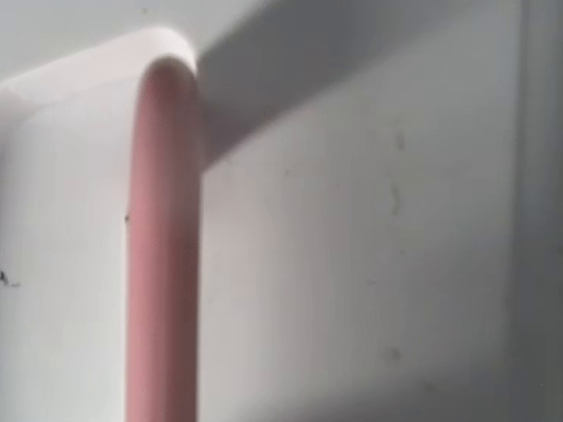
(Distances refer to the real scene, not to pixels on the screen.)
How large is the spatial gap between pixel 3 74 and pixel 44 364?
0.058m

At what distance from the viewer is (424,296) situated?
0.276 feet

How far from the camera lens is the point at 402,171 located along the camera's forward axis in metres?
0.085

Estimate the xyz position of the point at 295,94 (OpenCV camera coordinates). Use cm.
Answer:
(0.1, -1.7, 8.8)

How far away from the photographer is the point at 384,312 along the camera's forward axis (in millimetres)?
85

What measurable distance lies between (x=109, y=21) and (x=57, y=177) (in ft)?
0.101

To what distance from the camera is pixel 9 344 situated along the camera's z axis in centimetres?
10.0

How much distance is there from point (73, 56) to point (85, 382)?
0.062m

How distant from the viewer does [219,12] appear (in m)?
0.091

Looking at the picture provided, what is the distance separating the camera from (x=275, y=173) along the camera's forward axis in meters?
0.088

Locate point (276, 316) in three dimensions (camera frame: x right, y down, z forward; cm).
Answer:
(-0.1, 1.7, 8.8)

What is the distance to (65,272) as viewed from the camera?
9.9 cm

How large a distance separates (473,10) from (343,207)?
3.1 centimetres

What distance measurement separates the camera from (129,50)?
0.096 meters

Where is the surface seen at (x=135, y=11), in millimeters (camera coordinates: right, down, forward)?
(-27, -34, 94)

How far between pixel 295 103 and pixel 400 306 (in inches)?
1.36

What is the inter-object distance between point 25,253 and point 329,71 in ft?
0.228

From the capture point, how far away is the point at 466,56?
8.4cm
